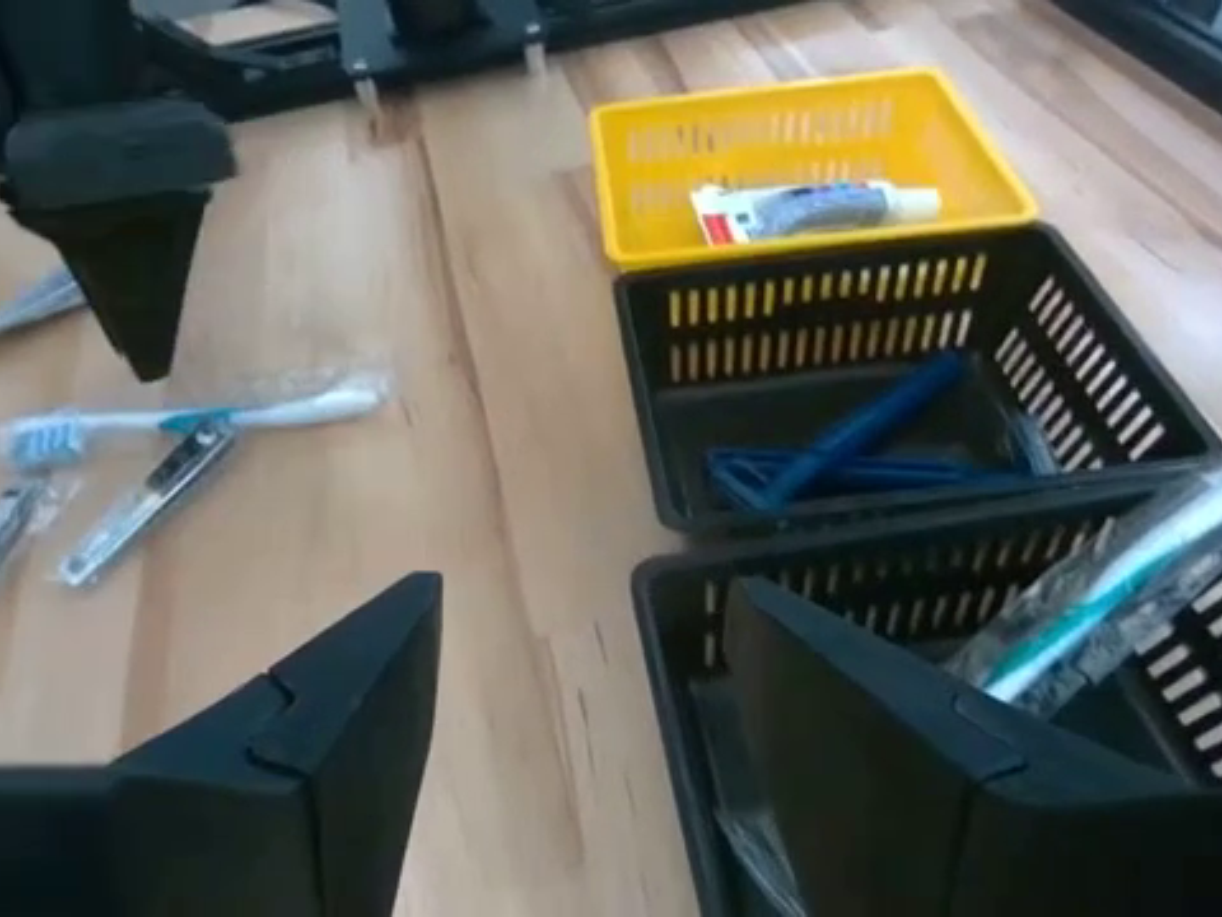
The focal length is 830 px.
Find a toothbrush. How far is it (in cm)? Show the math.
Location: (39, 441)
Endpoints: (1, 448), (386, 386)
Size in pixels = sqrt((386 - 1)^2 + (448 - 386)^2) = 390 px
Physical size: about 16.4 cm
Distance from the camera = focal length * physical size / size in pixels = 830 * 16.4 / 390 = 34.9 cm
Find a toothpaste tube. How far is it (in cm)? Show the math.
Location: (752, 215)
Endpoints: (699, 216), (941, 207)
Size in pixels = sqrt((941 - 699)^2 + (216 - 207)^2) = 242 px
Physical size: about 9.9 cm
Distance from the camera = focal length * physical size / size in pixels = 830 * 9.9 / 242 = 34.0 cm
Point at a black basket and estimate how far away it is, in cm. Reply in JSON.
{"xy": [775, 340], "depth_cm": 31.4}
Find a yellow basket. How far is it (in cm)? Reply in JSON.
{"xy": [877, 126], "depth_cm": 37.0}
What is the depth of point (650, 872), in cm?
22.3
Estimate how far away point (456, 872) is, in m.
0.228
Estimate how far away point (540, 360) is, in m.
0.350
